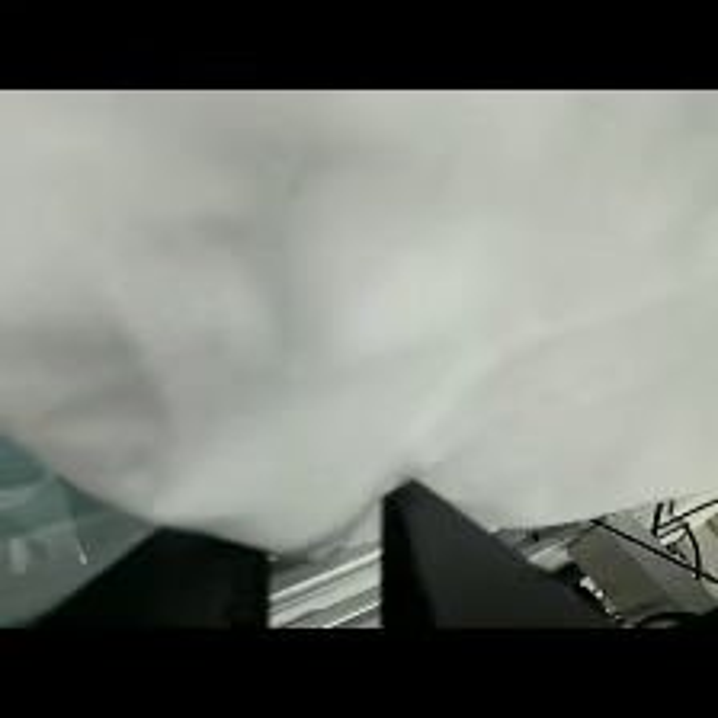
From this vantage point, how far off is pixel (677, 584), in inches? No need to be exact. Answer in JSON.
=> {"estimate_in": 15}
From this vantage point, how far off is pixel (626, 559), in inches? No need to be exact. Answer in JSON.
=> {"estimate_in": 15}
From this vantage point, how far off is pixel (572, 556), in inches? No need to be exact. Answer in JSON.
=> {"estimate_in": 16}
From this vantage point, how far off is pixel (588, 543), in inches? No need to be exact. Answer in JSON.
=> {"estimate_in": 16}
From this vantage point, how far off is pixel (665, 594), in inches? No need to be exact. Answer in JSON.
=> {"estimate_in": 15}
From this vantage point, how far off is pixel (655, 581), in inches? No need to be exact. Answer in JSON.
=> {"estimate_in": 15}
